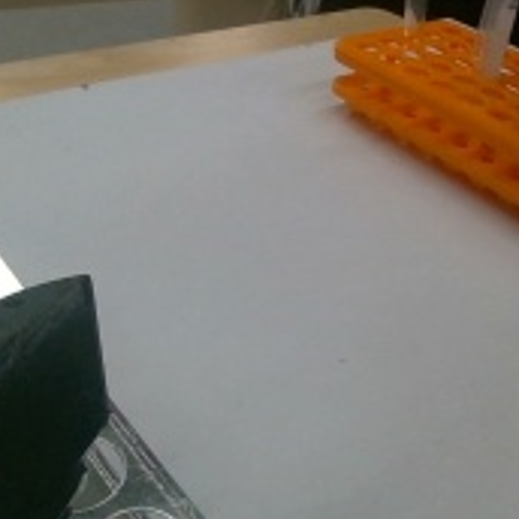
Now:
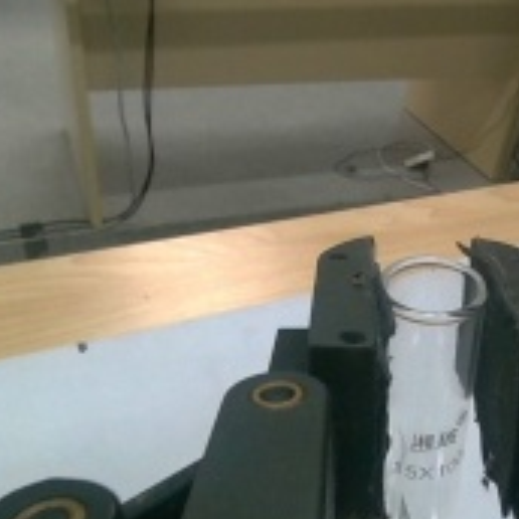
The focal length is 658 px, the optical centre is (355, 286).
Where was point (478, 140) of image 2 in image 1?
hidden
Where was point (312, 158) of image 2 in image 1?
hidden
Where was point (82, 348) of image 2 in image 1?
out of view
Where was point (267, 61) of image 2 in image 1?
out of view
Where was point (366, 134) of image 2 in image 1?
hidden
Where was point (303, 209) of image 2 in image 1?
hidden
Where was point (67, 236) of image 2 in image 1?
out of view
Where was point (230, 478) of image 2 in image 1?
on the gripper
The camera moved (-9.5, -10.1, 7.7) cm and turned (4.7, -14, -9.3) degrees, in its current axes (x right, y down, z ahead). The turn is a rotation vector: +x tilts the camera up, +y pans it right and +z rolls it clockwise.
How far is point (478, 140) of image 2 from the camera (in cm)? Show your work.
In image 1: hidden, so can't triangulate
Depth ≈ 204.8 cm
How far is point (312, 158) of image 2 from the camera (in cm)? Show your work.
In image 1: hidden, so can't triangulate
Depth ≈ 196.6 cm
